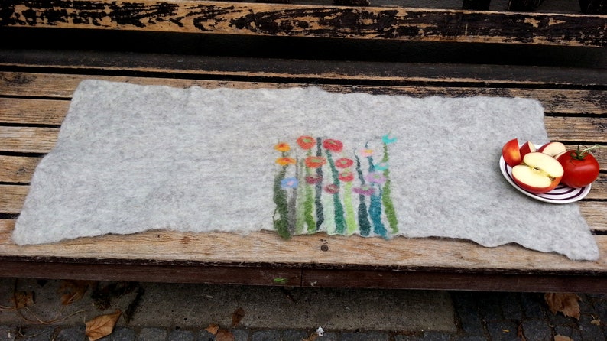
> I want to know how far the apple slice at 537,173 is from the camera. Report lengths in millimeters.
1138
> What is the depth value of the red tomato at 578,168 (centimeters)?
113.0
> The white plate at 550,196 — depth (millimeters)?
1148
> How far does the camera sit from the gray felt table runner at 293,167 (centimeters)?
120.8
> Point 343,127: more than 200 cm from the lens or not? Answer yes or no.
no
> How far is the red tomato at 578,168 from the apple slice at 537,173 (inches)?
2.5
